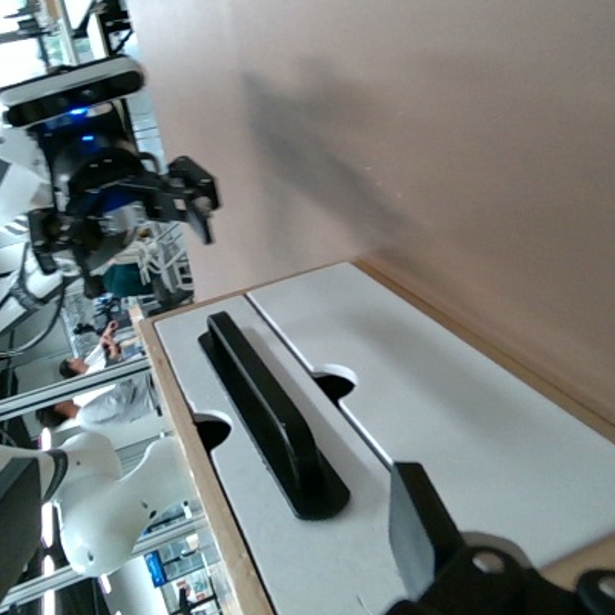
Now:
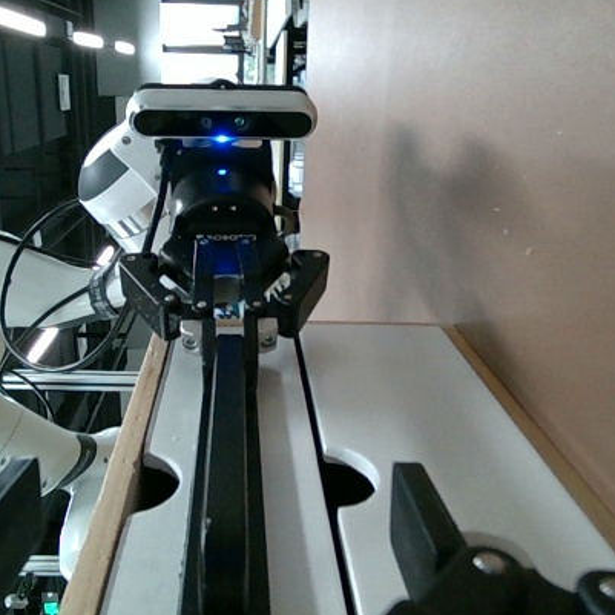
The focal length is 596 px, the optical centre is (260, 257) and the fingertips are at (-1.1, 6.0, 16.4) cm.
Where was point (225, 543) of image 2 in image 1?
[299, 430]
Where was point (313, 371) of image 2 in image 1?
[275, 321]
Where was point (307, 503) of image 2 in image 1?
[318, 403]
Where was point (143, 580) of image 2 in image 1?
[244, 480]
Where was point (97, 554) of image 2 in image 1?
[205, 478]
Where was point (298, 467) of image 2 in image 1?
[301, 385]
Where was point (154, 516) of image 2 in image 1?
[226, 446]
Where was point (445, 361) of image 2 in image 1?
[363, 286]
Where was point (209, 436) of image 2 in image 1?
[246, 377]
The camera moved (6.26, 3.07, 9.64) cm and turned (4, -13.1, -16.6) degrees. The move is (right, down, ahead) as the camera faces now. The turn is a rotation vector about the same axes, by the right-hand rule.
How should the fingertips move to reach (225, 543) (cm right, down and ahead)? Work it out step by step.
Match in image 1: (299, 430)
Lens distortion: small
With the camera's turn undone = (299, 430) rotated by (-4, 13.1, 16.6) degrees = (380, 507)
Parallax in x = 380 - 225 = 155 px
Pixels from centre = 380 - 260 = 120 px
Depth = (focal length * move right - pixels from centre * move ahead) / parallax = (596 * 6.26 - 120 * 9.64) / 155 = (3730.96 - 1156.8) / 155 = 2574.16 / 155 = 16.6 cm
Right of the camera = (x - centre x) * depth / focal length = (225 - 260) * 16.6 / 596 = -1.0 cm
Down from the camera = (y - centre y) * depth / focal length = (543 - 257) * 16.6 / 596 = 8.0 cm
Offset = (right, down, depth) - fingertips = (-1.0, 8.0, 16.6) - (-1.1, 6.0, 16.4) = (0.1, 2.0, 0.2) cm
Between the fingers? no
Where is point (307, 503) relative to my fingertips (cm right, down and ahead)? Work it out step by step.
Match in image 1: (318, 403)
Lens distortion: small
With the camera's turn undone = (318, 403) rotated by (-4, 13.1, 16.6) degrees = (408, 486)
Parallax in x = 408 - 307 = 101 px
Pixels from centre = 408 - 260 = 148 px
Depth = (focal length * move right - pixels from centre * move ahead) / parallax = (596 * 6.26 - 148 * 9.64) / 101 = (3730.96 - 1426.72) / 101 = 2304.24 / 101 = 22.8 cm
Right of the camera = (x - centre x) * depth / focal length = (307 - 260) * 22.8 / 596 = 1.8 cm
Down from the camera = (y - centre y) * depth / focal length = (503 - 257) * 22.8 / 596 = 9.4 cm
Offset = (right, down, depth) - fingertips = (1.8, 9.4, 22.8) - (-1.1, 6.0, 16.4) = (2.9, 3.4, 6.4) cm
Between the fingers? no
